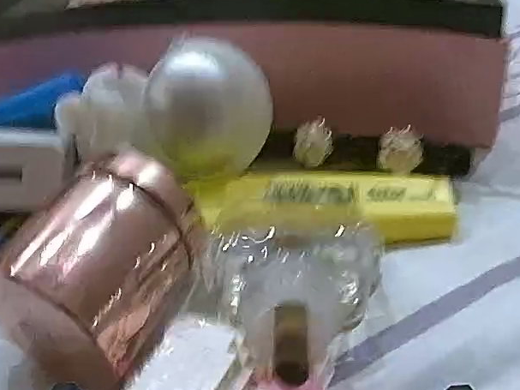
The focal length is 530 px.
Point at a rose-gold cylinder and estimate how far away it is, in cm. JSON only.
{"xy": [86, 284], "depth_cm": 11.7}
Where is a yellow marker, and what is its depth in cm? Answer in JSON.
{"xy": [405, 207], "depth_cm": 15.6}
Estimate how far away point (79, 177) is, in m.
0.138
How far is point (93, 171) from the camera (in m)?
0.137
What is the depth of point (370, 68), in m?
0.182
